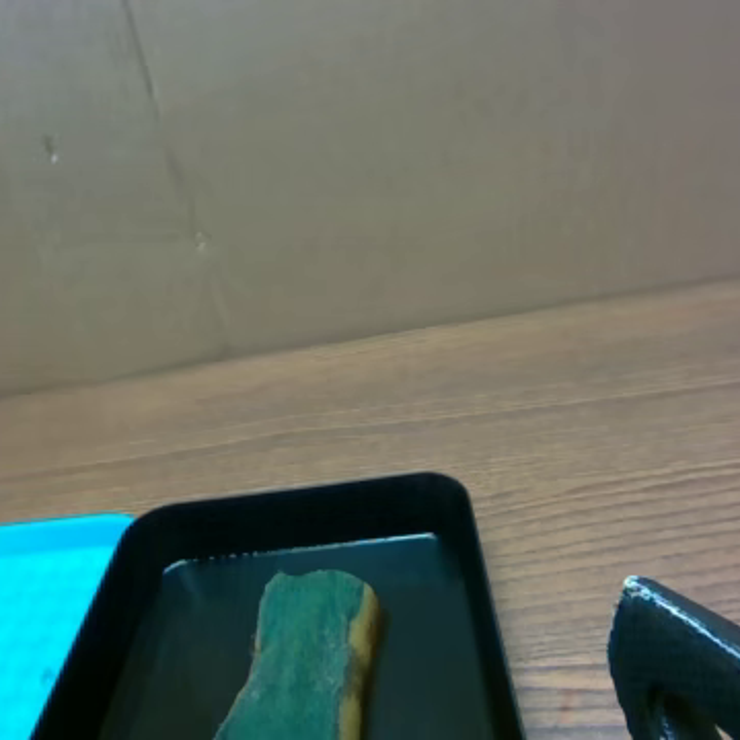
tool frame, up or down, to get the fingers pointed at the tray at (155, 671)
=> down
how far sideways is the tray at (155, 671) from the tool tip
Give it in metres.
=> 0.066 metres to the left
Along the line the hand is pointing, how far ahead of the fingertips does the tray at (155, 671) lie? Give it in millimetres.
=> 160 millimetres
